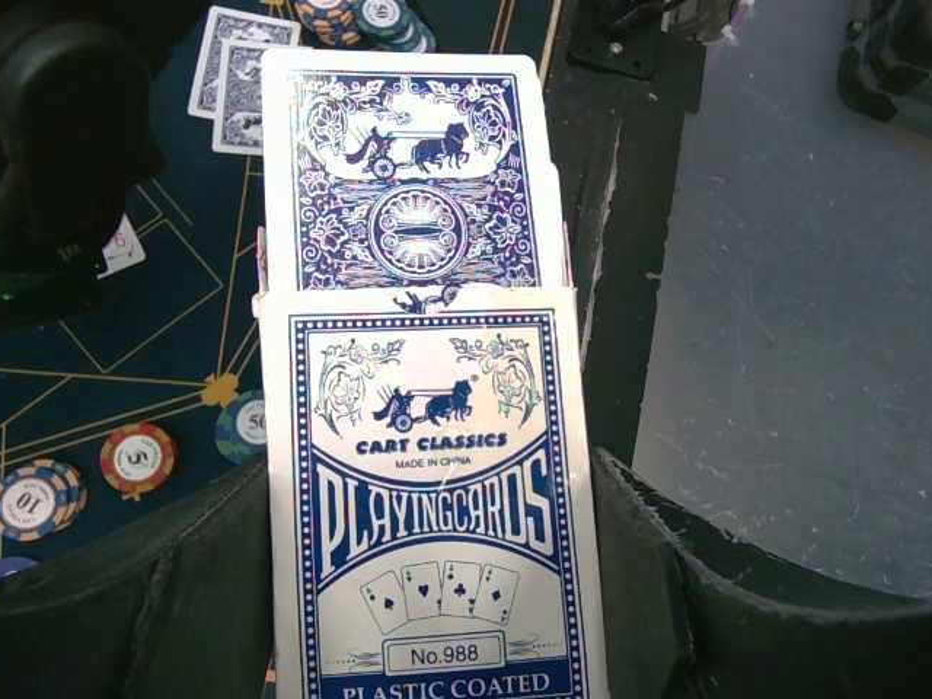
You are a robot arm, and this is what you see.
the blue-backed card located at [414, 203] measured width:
6.2 cm.
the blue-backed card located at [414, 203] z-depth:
13.6 cm.
